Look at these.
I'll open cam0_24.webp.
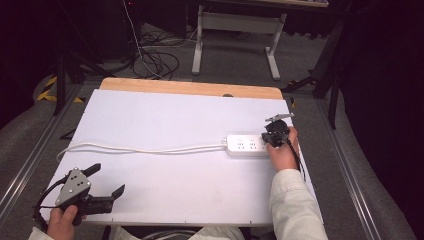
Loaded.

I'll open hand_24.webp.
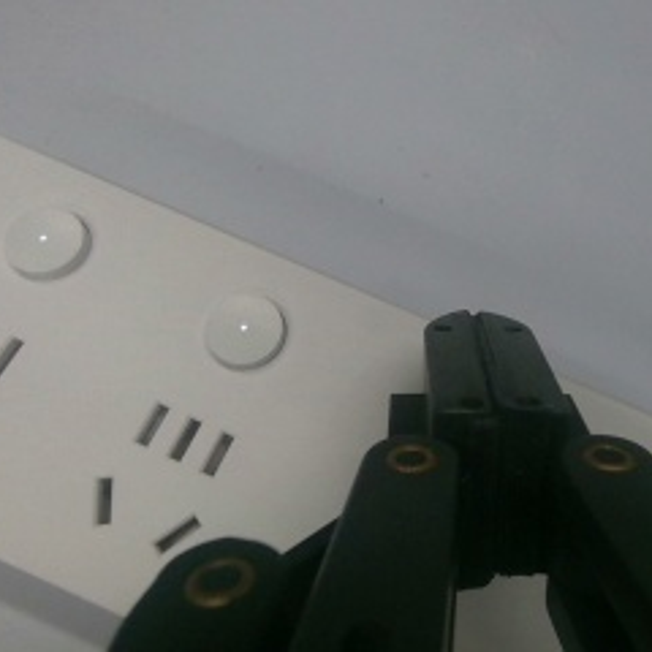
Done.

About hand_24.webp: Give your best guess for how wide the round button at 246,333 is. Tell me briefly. About 0.6 inches.
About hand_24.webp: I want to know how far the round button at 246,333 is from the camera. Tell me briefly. The depth is 4.2 inches.
